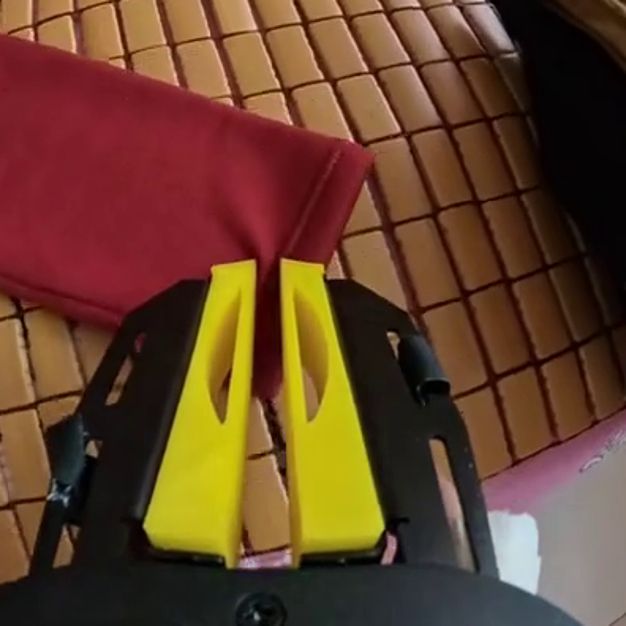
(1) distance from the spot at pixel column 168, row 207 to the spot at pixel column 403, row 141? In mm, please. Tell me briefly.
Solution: About 123mm, straight-line.
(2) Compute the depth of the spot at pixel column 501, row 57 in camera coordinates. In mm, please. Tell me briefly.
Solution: Maybe 231mm.
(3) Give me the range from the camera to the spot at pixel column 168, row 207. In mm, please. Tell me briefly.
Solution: It's about 180mm away.
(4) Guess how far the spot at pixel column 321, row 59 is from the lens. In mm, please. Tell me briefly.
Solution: The camera is 216mm from the spot at pixel column 321, row 59.
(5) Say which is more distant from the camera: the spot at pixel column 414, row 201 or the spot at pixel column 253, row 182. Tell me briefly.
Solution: The spot at pixel column 414, row 201, it's more distant.
